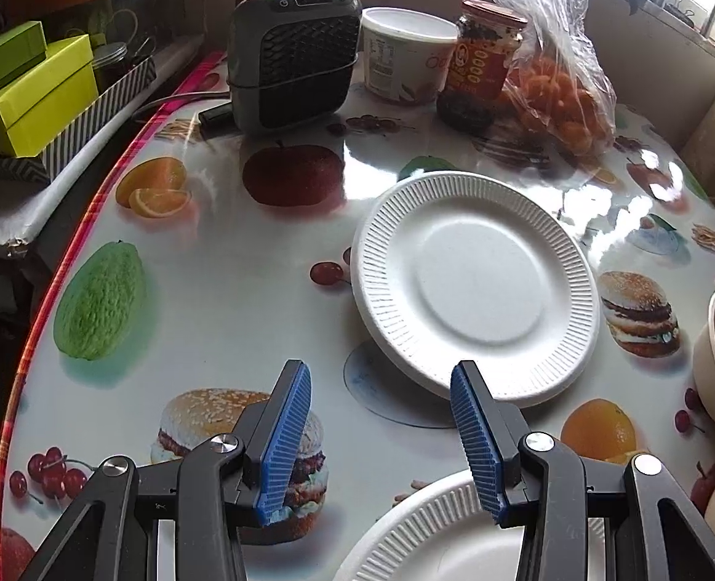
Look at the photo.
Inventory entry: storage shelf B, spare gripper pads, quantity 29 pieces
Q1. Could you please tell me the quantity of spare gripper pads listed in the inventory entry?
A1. The entry lists 29 pieces.

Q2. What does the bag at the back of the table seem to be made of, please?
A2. Clear plastic

Q3. How far does the white tub at 403,52 lie from the point of view of this shot?
A3. 32.1 cm

Q4. In this image, which is closer: the spot at 475,395 or the red-lidded jar at 482,66?
A4. the spot at 475,395

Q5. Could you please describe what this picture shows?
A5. A two-fingered gripper is held over a table covered with a food-patterned tablecloth, with pale disposable plates on it and a few containers and a dark device at the back.

Q6. If I'm looking through this camera, how far away is the spot at 634,132?
A6. 43.0 cm

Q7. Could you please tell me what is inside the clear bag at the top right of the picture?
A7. Round orange fruits

